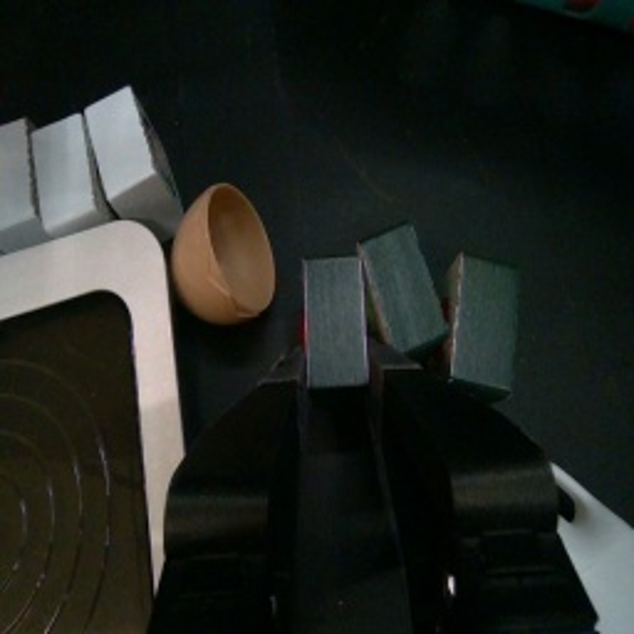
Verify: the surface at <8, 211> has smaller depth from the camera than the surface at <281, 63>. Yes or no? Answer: Yes
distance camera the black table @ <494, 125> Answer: 16.7 cm
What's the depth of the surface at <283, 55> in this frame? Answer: 17.7 cm
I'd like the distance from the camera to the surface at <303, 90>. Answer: 17.2 cm
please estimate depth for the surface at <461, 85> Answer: 17.2 cm
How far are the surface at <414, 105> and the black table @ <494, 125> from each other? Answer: 3.5 cm
